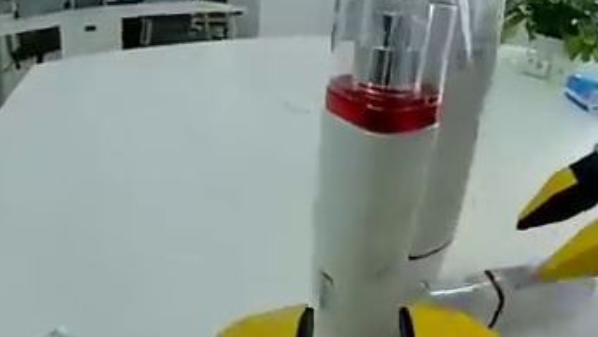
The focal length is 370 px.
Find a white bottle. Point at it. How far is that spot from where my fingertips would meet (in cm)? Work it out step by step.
Where the fingertips would meet: pixel (342, 280), depth ≈ 12.4 cm
White bottle: pixel (389, 35), depth ≈ 12.5 cm
Ahead = object depth − fingertip depth = 12.5 − 12.4 = 0.1 cm
Right of the fingertips ≈ 1.6 cm
Down from the fingertips ≈ -8.6 cm
Total distance = √(ahead² + right² + down²) = √(0.1² + 1.6² + (-8.6)²) = 8.7 cm
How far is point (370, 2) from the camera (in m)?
0.121
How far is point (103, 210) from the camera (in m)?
0.235
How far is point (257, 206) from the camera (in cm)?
27.2
